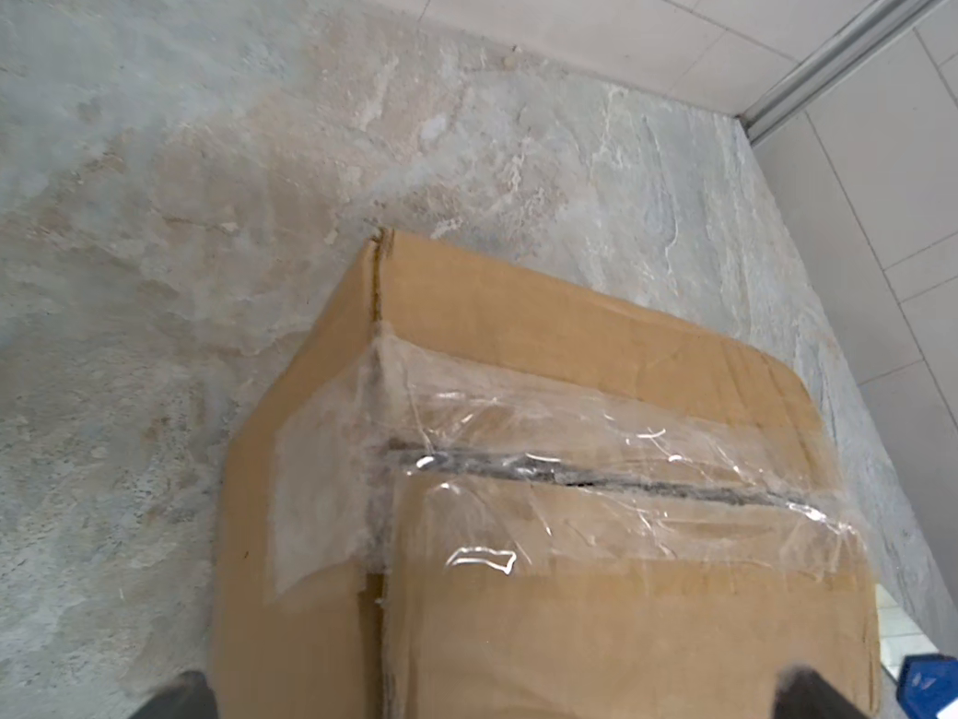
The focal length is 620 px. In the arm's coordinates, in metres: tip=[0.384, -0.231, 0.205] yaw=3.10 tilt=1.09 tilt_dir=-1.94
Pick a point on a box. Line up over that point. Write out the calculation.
Box: at (538, 536)
Spot straight below the gripper: (392, 712)
Error right in the picture ~ 0.032 m
Error up in the picture ~ 0.034 m
Picture right, in the arm's axes = (cos(yaw), sin(yaw)) = (cos(3.10), sin(3.10)) = (-0.999, 0.042)
Picture up, in the arm's axes = (-sin(yaw), cos(yaw)) = (-0.042, -0.999)
Move = error right * picture right + error up * picture up = 0.032 * (-0.999, 0.042) + 0.034 * (-0.042, -0.999) = (-0.033, -0.033) m
Goal = tip + move = (0.384, -0.231) + (-0.033, -0.033) = (0.351, -0.264) m
Distance to move = sqrt((-0.033)**2 + (-0.033)**2) = 0.047 m
Lined up before the move (within 0.02 m)? 0.047 >= 0.02, so no
